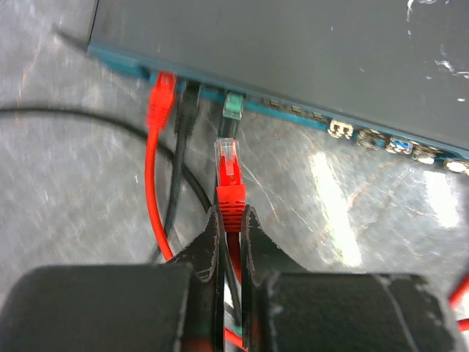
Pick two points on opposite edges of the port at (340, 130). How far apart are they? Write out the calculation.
Real size: about 1.4 cm
Endpoints: (329, 127), (352, 133)
Size in pixels = sqrt((352 - 329)^2 + (133 - 127)^2) = 24 px
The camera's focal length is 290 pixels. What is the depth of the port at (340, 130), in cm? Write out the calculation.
Distance = focal length * real size / size in pixels = 290 * 1.4 / 24 = 16.9 cm
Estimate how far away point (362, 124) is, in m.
0.17
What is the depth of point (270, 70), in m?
0.16
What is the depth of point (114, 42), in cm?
14.9
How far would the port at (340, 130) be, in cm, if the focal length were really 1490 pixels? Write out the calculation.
Distance = focal length * real size / size in pixels = 1490 * 1.4 / 24 = 86.9 cm
